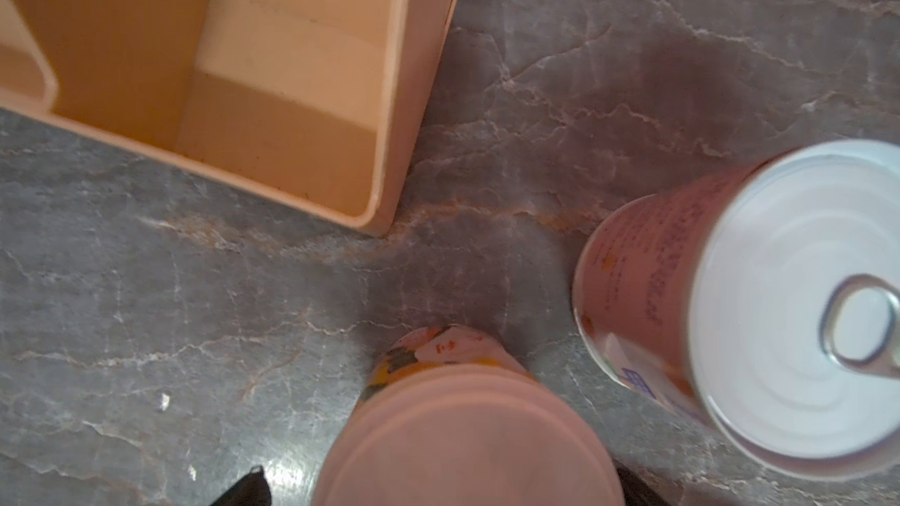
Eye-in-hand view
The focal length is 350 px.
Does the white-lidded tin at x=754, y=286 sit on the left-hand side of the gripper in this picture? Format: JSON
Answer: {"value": false}
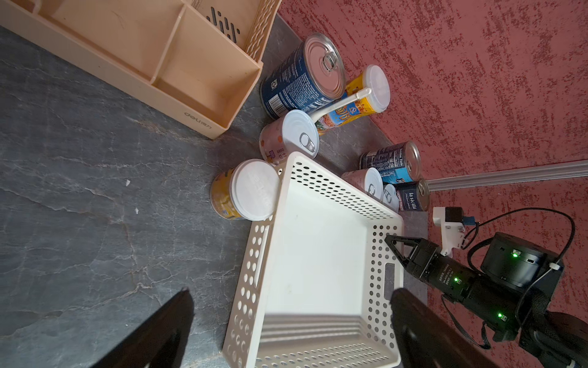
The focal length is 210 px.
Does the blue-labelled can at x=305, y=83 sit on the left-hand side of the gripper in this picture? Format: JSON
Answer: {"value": false}
